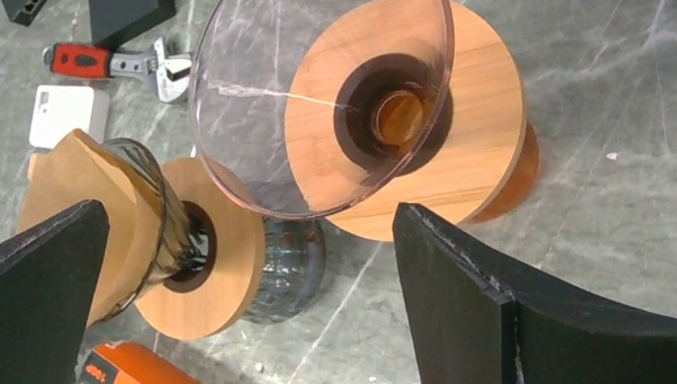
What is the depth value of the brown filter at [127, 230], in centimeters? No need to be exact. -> Roughly 29 centimeters.
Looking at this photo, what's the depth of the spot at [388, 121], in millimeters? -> Somewhere near 283 millimeters.
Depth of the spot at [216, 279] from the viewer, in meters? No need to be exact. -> It's roughly 0.36 meters from the lens.
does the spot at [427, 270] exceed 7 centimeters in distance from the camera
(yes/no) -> Yes.
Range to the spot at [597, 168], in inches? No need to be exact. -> Somewhere near 14 inches.
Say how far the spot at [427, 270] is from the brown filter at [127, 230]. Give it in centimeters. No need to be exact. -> ~21 centimeters
